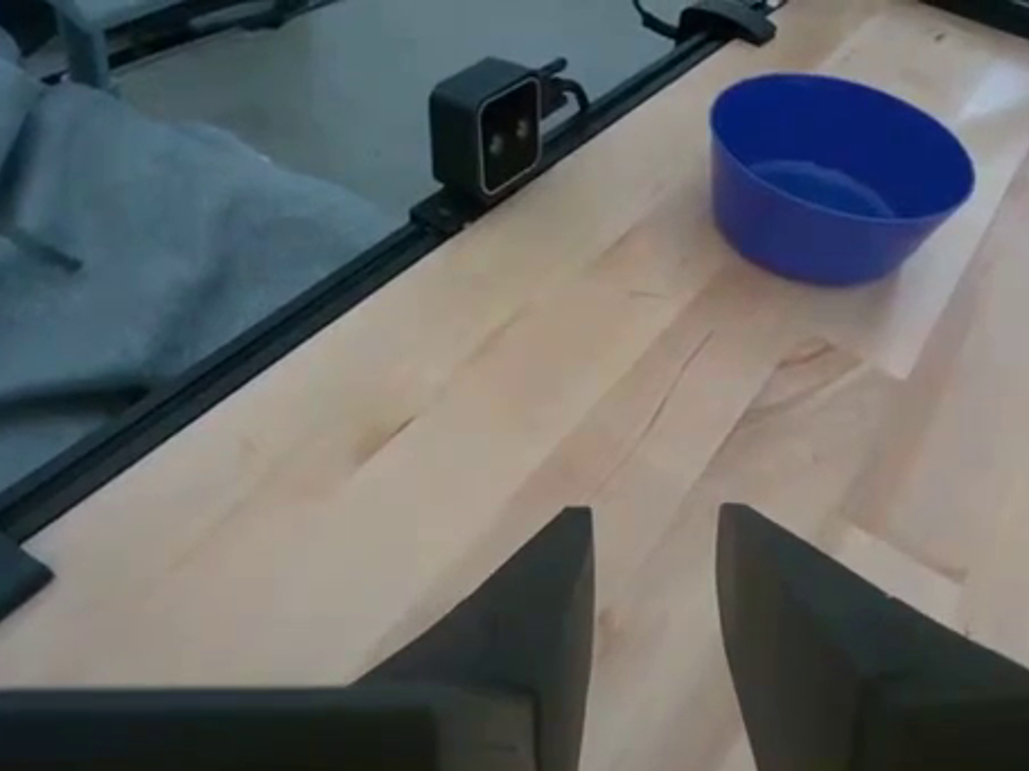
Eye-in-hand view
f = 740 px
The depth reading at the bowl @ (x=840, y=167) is 14.9 inches.
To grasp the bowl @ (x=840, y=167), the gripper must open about 4.5 inches.
